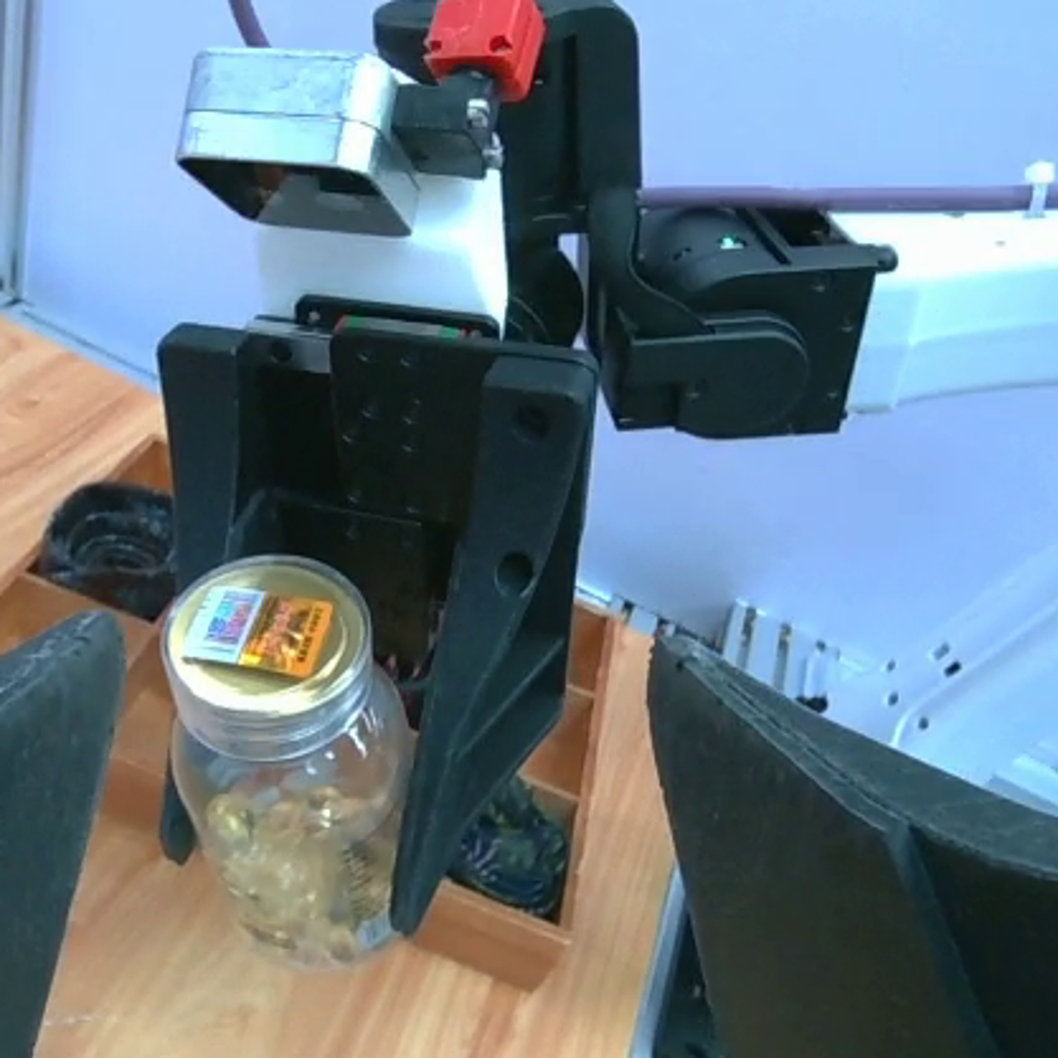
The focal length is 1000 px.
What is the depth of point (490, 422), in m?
0.21
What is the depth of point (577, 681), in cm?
64.6
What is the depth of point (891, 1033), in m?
0.08
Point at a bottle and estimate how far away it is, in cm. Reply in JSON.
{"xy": [295, 744], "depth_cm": 18.1}
